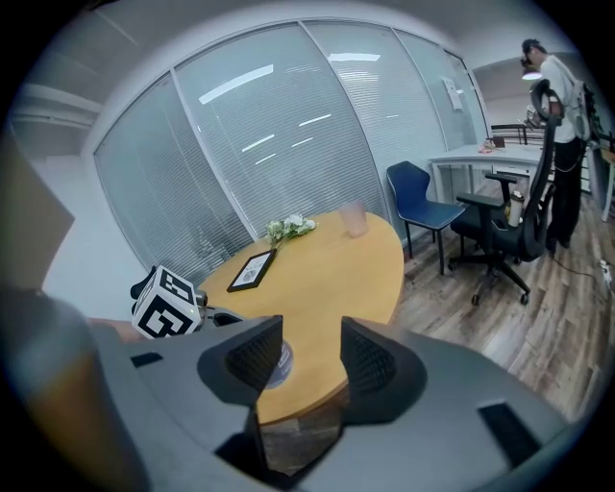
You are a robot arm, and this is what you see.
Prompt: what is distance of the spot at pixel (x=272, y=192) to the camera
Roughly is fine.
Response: 96 centimeters.

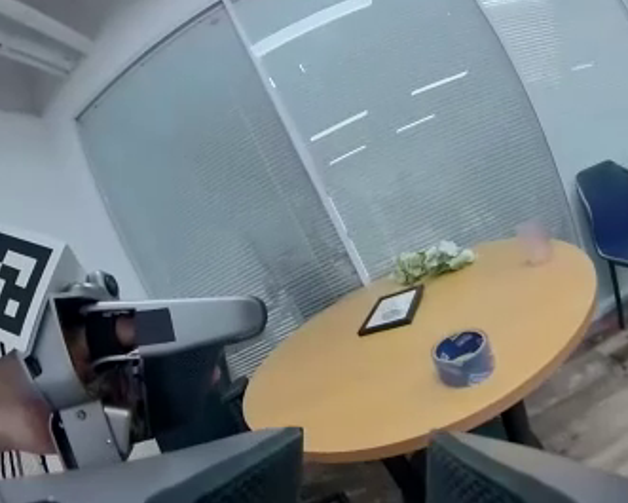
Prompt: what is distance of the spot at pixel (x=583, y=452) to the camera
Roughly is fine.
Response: 58 centimeters.

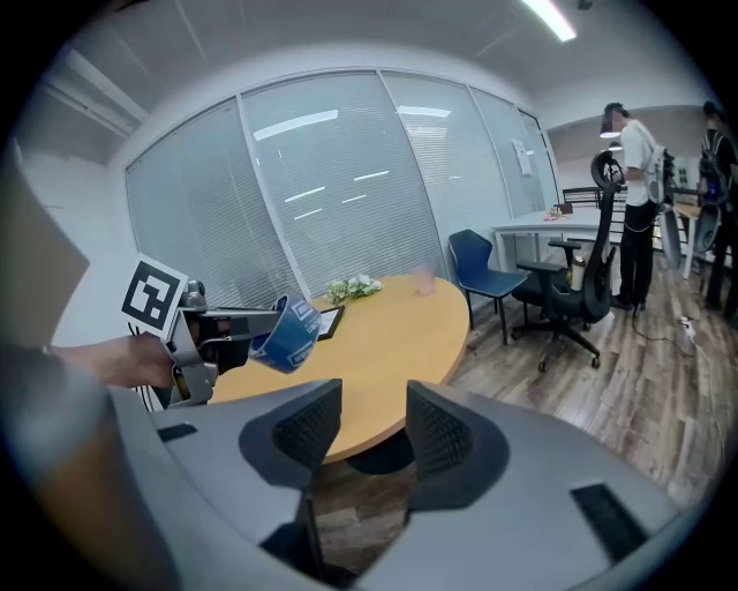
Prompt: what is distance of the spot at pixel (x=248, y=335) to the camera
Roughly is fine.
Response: 17 centimeters.

